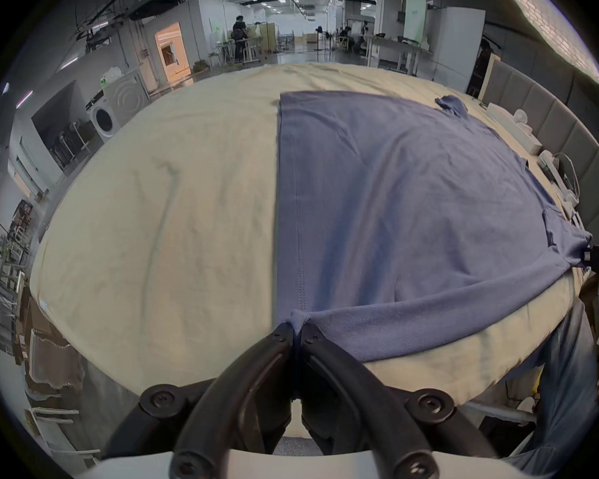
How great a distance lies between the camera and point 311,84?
39.5cm

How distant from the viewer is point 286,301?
13.3 cm

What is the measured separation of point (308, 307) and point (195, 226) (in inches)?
5.22

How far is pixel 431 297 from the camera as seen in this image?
0.397 ft

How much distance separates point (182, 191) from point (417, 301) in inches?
10.43

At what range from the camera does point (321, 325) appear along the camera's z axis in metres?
0.117

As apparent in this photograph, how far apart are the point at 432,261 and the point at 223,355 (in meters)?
0.185

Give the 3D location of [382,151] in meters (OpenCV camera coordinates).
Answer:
(0.109, -0.116, 0.218)

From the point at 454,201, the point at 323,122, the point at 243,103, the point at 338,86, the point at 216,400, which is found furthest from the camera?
the point at 338,86

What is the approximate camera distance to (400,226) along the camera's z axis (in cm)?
15.7

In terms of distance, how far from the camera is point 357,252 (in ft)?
0.482

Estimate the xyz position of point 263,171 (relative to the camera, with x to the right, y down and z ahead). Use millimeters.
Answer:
(-41, -77, 206)

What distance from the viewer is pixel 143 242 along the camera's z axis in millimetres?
168

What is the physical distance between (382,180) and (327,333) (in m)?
0.162

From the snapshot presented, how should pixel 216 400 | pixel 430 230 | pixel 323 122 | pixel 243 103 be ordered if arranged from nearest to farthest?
pixel 216 400
pixel 430 230
pixel 323 122
pixel 243 103

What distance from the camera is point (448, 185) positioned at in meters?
0.188

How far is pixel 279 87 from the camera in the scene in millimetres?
392

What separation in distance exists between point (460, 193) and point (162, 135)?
55.3 cm

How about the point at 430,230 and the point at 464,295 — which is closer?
the point at 464,295

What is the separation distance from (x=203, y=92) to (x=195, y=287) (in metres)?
0.686

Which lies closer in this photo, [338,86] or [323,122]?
[323,122]

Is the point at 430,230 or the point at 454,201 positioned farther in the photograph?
the point at 454,201

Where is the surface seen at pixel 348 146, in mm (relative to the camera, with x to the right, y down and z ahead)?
(63, -121, 223)
